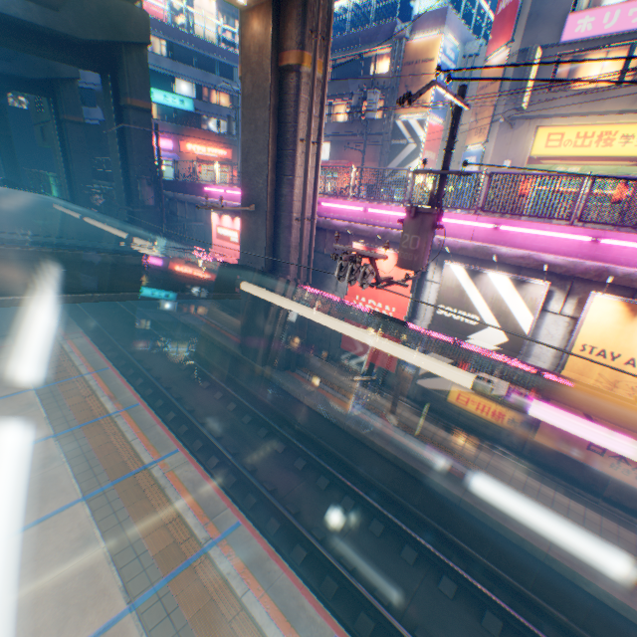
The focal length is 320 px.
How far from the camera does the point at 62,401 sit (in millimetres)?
10711

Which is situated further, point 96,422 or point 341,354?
point 341,354

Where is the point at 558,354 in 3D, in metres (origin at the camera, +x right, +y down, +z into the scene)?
(6.63, 1.00, 8.79)

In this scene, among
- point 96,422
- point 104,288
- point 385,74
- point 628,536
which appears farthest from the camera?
point 385,74

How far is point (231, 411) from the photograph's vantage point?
42.2ft

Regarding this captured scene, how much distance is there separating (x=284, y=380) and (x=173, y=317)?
980cm

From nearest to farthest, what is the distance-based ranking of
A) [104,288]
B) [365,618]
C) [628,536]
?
1. [104,288]
2. [365,618]
3. [628,536]

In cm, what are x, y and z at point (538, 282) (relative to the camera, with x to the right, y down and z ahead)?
(567, -93, 819)

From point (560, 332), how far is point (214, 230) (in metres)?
16.3

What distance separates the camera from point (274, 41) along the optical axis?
32.0 ft

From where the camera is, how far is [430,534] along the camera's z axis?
905 centimetres

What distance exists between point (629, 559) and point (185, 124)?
4759 centimetres

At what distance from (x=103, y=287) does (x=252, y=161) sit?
10757 mm

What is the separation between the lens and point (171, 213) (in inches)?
870

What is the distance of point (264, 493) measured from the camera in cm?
922

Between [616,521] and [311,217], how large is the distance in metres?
12.7

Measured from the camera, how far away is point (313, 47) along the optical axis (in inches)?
379

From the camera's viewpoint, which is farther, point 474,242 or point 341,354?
point 341,354

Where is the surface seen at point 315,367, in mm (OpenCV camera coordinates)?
(-156, 2202, 14234)

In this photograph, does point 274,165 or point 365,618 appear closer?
point 365,618

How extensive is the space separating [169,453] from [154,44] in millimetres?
42363

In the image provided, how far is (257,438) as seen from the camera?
11.6 meters

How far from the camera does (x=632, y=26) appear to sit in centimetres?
1349
